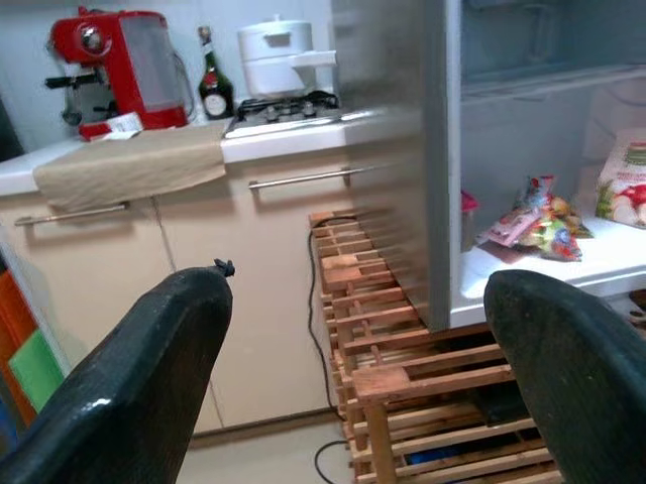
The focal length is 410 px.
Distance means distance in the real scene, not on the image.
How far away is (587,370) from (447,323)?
0.40m

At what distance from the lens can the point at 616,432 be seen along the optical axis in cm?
6.1

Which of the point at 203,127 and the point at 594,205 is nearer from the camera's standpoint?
the point at 594,205

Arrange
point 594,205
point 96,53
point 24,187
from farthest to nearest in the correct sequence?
point 96,53
point 24,187
point 594,205

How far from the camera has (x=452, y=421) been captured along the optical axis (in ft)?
1.92

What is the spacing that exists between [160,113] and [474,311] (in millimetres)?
907

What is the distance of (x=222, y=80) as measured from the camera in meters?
1.11

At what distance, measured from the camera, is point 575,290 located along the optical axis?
0.08m

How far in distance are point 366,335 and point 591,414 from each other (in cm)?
41.6

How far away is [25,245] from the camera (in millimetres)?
783

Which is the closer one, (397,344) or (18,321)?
(397,344)

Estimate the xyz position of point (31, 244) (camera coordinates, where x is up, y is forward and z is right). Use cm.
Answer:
(-0.6, 78.3, -56.0)

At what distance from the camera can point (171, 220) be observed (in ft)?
2.61

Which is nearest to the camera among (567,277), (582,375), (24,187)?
(582,375)

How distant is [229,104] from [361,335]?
85.9 centimetres

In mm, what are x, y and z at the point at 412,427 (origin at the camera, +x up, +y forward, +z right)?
(-270, 594, 129)

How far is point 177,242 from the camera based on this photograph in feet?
2.68

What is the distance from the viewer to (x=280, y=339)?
3.081 feet

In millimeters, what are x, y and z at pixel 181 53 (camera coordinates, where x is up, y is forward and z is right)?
(535, 1163, -406)

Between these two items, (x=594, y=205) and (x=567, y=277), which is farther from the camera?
(x=594, y=205)

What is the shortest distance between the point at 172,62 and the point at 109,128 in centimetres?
23.7

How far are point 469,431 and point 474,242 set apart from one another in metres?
0.25

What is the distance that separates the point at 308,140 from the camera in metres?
0.76
